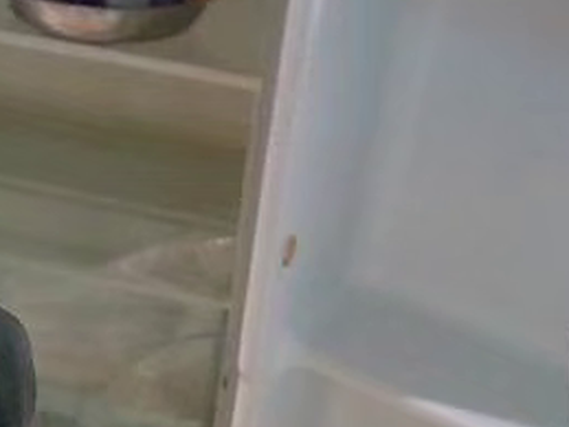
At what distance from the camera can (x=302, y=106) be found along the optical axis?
34.3 centimetres

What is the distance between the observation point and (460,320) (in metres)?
0.386

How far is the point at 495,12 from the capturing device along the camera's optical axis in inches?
12.20

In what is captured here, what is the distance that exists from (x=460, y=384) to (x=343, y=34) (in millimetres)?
161

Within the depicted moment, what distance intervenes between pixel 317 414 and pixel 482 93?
176 mm

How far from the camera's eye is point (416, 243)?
0.379 metres

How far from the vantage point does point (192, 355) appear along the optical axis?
2.369ft

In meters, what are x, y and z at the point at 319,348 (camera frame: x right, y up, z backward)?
(0.016, -0.063, -0.408)

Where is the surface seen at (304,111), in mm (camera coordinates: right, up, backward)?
(7, 38, -345)

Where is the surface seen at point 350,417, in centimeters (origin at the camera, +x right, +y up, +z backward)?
(3.1, -9.7, -41.9)

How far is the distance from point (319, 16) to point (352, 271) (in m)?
0.119

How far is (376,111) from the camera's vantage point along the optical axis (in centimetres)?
35.1

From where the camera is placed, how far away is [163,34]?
60.3cm

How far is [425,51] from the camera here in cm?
32.8

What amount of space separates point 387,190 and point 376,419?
113mm

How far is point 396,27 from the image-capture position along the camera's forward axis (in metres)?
0.323
